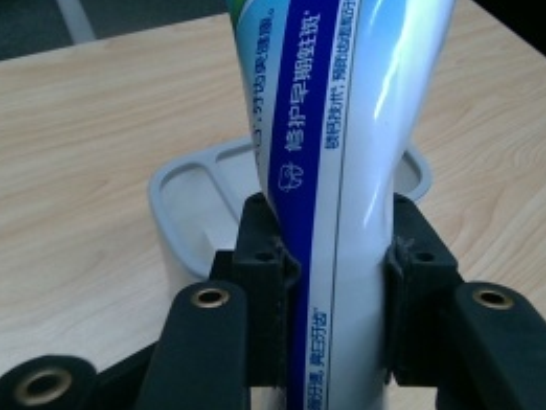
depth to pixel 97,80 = 17 inches
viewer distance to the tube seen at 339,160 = 3 inches
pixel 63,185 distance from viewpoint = 14 inches
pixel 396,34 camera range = 3 inches
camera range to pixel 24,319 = 12 inches
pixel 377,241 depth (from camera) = 3 inches
